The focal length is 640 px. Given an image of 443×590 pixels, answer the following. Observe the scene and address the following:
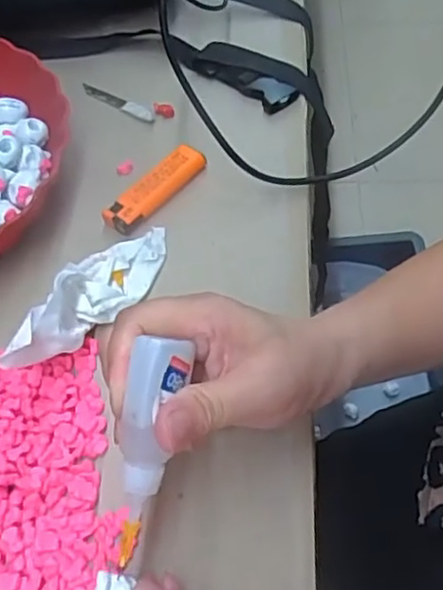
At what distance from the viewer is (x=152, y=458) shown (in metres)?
0.27

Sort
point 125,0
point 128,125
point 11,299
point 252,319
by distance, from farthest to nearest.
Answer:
point 125,0, point 128,125, point 11,299, point 252,319

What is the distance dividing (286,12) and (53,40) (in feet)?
0.70

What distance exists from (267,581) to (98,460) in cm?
10.3

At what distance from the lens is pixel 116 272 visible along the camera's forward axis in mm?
403

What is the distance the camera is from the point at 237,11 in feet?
1.81

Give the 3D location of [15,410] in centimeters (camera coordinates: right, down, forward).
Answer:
(-10.8, 5.9, 35.5)

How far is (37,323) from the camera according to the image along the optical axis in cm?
33.9

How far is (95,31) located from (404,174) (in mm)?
1058

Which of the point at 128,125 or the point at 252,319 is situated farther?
the point at 128,125

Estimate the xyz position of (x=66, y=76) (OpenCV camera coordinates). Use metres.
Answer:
(-0.131, -0.188, 0.538)

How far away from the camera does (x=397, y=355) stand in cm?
34.7

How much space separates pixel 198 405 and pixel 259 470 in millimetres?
85

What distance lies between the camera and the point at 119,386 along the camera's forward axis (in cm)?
27.6

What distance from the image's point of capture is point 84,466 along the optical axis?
0.34 metres

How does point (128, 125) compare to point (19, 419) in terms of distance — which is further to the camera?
point (128, 125)

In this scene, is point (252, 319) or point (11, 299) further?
point (11, 299)

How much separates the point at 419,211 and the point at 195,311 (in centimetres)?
129.0

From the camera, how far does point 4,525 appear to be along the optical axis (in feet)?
1.07

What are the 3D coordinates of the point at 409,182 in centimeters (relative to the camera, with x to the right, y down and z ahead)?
(44.4, -26.8, 146.6)

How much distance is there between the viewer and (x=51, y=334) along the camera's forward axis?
1.131 ft

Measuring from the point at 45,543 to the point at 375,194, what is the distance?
4.134ft

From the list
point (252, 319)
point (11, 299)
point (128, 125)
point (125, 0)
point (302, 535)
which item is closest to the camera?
point (252, 319)
